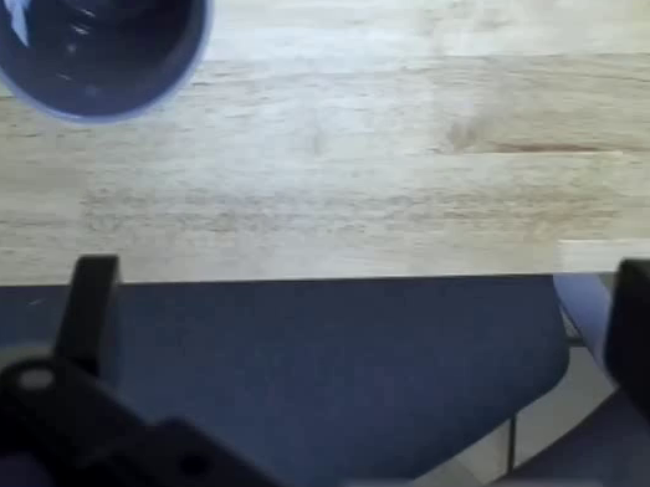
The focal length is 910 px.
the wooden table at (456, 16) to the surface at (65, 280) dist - 9.5 inches.
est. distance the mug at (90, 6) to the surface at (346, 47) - 5.0 inches.
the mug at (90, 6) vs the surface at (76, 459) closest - The surface at (76, 459).
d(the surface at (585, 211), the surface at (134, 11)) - 10.3 inches.
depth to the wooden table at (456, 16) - 17.7 inches.
